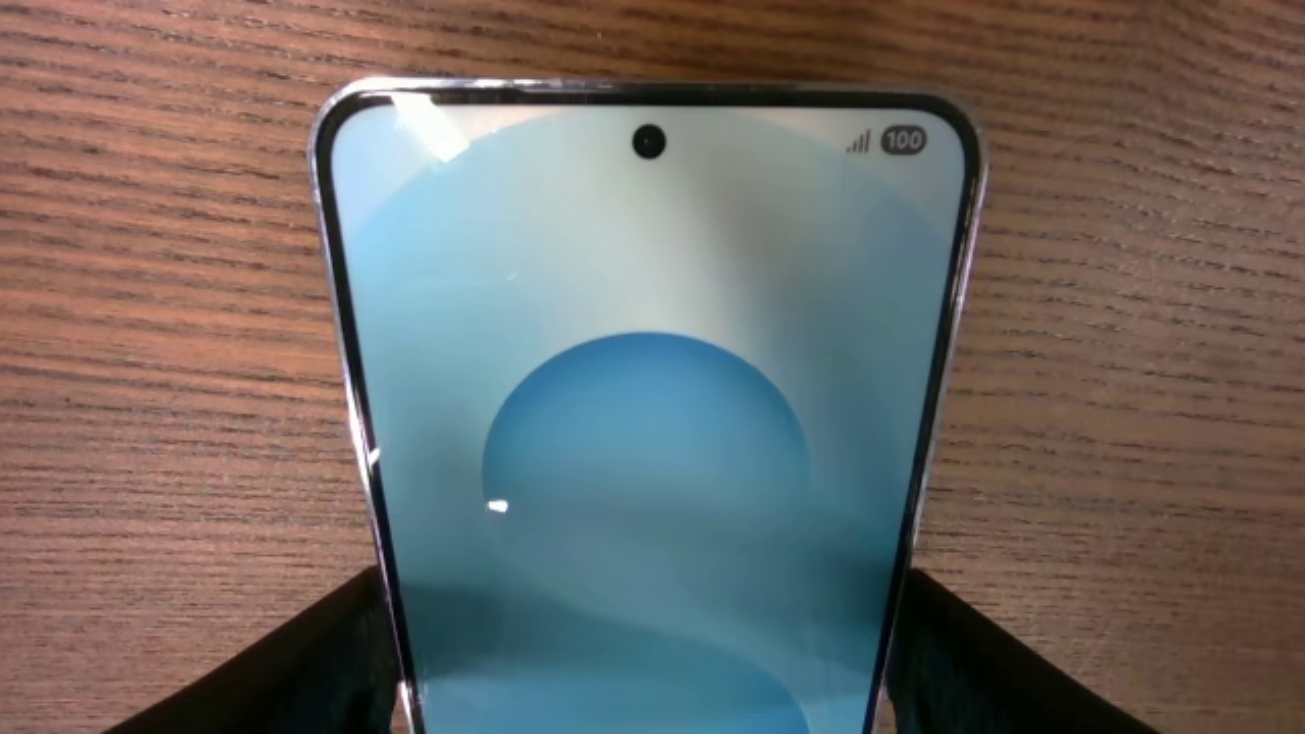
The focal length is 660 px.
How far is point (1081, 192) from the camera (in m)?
0.088
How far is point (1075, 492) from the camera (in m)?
0.106
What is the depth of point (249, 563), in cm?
10.0
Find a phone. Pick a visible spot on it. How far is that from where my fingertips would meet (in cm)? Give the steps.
Where the fingertips would meet: pixel (646, 603), depth ≈ 9.5 cm
Phone: pixel (649, 264), depth ≈ 7.5 cm
Ahead = object depth − fingertip depth = 7.5 − 9.5 = -2.0 cm
Right of the fingertips ≈ 0.1 cm
Down from the fingertips ≈ -4.6 cm
Total distance = √(ahead² + right² + down²) = √((-2.0)² + 0.1² + (-4.6)²) = 5.0 cm
